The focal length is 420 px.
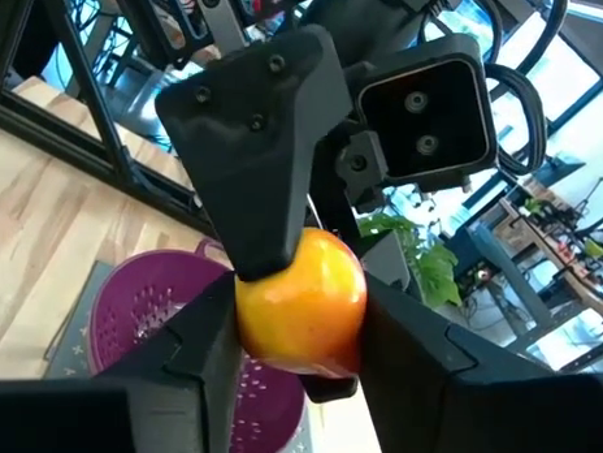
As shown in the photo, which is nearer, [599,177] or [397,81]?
[397,81]

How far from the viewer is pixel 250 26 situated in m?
0.143

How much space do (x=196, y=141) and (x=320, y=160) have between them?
6.3 centimetres

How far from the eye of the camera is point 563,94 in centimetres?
411.3

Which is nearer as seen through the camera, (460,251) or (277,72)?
(277,72)

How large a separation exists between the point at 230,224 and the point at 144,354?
0.038 meters

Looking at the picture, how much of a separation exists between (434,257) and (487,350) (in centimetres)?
61.4

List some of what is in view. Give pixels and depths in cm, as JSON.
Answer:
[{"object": "orange fruit", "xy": [303, 309], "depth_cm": 8.5}, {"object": "purple colander", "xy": [120, 307], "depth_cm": 25.5}]

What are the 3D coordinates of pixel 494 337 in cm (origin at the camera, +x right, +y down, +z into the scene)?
(145.2, 84.2, 335.7)

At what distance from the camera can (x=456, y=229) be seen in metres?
3.964

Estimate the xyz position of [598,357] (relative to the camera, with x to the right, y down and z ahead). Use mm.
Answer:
(2134, 943, 3258)

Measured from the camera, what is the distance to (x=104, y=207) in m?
0.585

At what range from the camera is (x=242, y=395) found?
0.999 feet

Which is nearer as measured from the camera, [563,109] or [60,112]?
[60,112]

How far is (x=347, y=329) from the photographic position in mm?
89

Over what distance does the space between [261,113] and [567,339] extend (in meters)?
4.076

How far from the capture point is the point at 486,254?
346.7 centimetres

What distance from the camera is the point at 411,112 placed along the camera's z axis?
173 millimetres
